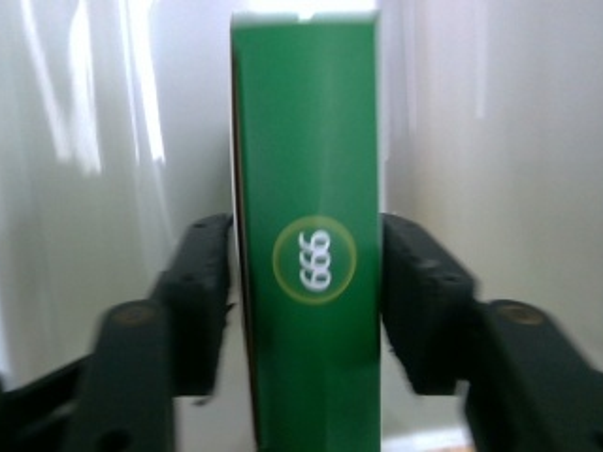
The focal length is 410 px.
Tell me the distance from the camera to point column 179, row 64. Tell me briefly. Answer: Approximately 0.210m.
What's the camera-distance offset of point column 556, row 174 beyond point column 328, row 115? Tell me briefly. Answer: 0.173m.
How much distance lies between point column 328, row 115 and point column 402, row 132, point to point? Tell me briefly. Answer: 0.166m
What is the Euclidean distance between point column 159, row 70 and point column 556, row 174? Tell me briefly. Answer: Roughly 0.232m in a straight line.
checking depth order, point column 524, row 72 or point column 159, row 70 nearer the camera? Answer in a sentence. Answer: Point column 159, row 70 is closer to the camera.
What's the depth of point column 588, row 66 in this frame? Answer in a sentence. Answer: Point column 588, row 66 sits about 0.245m away.
distance camera point column 402, row 132
Tell me briefly. Answer: 0.232m, roughly.
In three-dimensional space, how far apart are point column 524, row 72 and point column 179, row 64? Tell me briefly. Answer: roughly 0.193m
